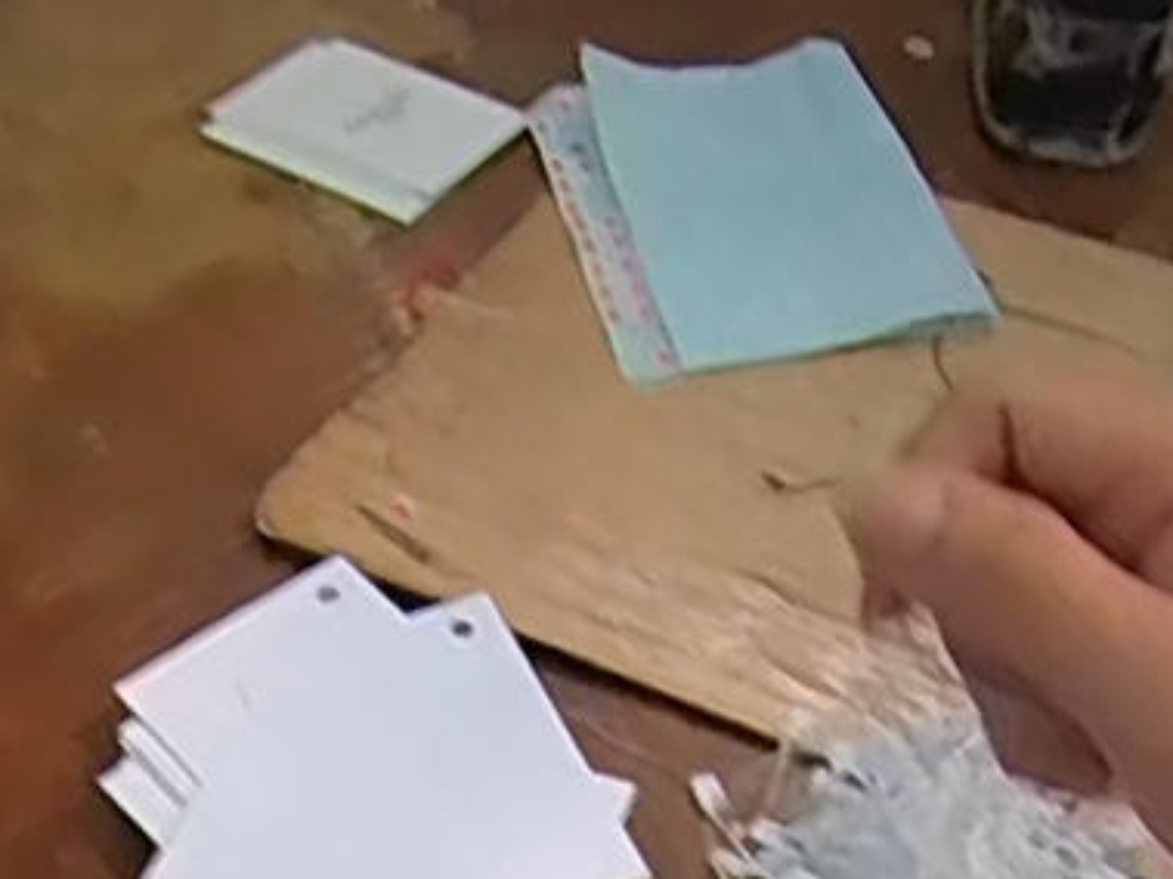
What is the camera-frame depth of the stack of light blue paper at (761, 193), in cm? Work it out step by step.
Edge pixels: (530, 110), (992, 315)
Physical span across the view ≈ 17.4 cm
Span in the image = √((992 - 530)² + (315 - 110)²) = 505 px
Focal length ≈ 1780 px
Distance = focal length × physical span / span in the image = 1780 × 17.4 / 505 = 61.3 cm
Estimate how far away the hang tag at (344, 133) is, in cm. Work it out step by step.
Edge pixels: (202, 133), (525, 120)
Physical span across the view ≈ 11.6 cm
Span in the image = √((525 - 202)² + (133 - 120)²) = 323 px
Distance = focal length × physical span / span in the image = 1780 × 11.6 / 323 = 63.9 cm
